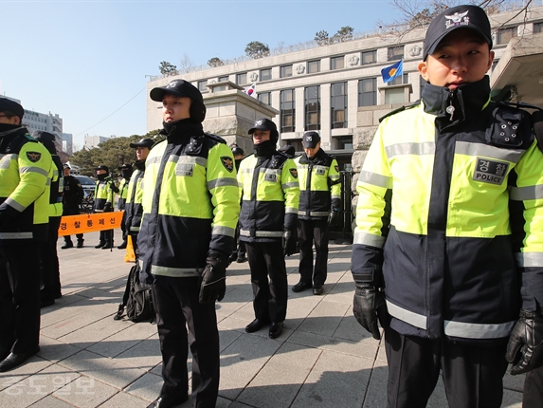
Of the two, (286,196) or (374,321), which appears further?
(286,196)

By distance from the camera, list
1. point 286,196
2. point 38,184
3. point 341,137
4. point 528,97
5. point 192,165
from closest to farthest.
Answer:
point 192,165 → point 38,184 → point 286,196 → point 528,97 → point 341,137

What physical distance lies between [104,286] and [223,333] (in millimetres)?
2931

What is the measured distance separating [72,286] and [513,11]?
1595 centimetres

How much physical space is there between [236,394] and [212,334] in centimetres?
59

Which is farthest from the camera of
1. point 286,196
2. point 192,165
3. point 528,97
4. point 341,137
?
point 341,137

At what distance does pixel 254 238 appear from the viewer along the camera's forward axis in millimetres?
3701

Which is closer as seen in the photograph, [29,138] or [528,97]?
[29,138]

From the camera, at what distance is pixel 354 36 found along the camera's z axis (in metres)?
42.6

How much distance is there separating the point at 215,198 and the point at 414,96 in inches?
1582

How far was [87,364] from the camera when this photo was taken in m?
2.94

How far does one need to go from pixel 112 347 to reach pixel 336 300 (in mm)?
2873

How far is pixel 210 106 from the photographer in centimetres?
799

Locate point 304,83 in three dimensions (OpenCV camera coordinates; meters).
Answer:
(4.54, -16.53, 44.53)

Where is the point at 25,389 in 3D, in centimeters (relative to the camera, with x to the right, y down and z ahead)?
(-201, 151, 260)

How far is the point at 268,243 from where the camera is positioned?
3.66 metres

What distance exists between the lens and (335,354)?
3.09 meters

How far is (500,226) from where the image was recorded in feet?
4.77

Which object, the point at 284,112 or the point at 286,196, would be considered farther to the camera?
the point at 284,112

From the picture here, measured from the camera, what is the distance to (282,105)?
4615cm

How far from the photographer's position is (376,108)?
801 cm

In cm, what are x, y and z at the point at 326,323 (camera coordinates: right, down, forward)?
(65, 141, 382)

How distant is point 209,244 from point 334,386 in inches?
60.5
